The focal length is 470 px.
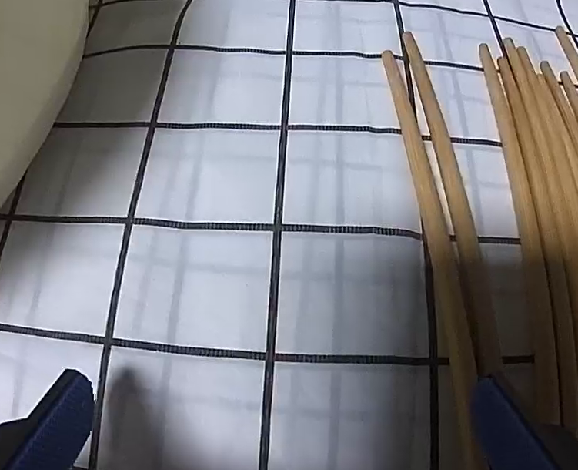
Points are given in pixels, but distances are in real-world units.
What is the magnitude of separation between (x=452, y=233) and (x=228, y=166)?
7.6 centimetres

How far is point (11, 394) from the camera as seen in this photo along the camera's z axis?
12.0 cm

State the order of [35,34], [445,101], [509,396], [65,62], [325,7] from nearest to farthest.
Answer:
[509,396] → [35,34] → [65,62] → [445,101] → [325,7]

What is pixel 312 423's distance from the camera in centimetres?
12.0

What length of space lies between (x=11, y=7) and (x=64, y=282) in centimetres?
8.4

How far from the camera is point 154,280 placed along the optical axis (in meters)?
0.137

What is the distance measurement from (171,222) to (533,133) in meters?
0.135

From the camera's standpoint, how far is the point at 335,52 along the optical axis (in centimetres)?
17.8

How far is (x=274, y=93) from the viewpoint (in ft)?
0.552

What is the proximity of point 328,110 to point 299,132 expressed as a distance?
15mm

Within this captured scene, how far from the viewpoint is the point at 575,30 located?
19.4cm

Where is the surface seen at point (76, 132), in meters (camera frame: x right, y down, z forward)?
(-0.079, -0.038, 0.161)

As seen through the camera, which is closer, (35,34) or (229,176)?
(35,34)

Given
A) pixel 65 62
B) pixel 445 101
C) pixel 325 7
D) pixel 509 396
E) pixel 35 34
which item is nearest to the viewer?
pixel 509 396

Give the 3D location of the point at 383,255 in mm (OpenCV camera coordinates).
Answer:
(29, 6, 141)

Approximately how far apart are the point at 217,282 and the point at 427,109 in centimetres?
9.8

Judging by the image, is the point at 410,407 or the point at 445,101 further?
the point at 445,101

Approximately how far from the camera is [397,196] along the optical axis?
0.150m

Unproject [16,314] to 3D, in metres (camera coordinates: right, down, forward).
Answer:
(-0.087, 0.025, 0.131)

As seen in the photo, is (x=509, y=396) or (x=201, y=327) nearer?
(x=509, y=396)

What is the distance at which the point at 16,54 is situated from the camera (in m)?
0.110

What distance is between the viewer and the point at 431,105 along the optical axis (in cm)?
16.5
